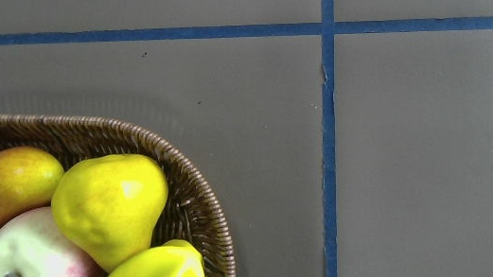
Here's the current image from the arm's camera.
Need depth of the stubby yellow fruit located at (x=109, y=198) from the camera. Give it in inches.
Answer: The estimated depth of the stubby yellow fruit located at (x=109, y=198) from the camera is 11.5 inches.
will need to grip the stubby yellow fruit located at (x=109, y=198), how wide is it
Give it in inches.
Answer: To fit around the stubby yellow fruit located at (x=109, y=198), the fingers should spread 2.9 inches.
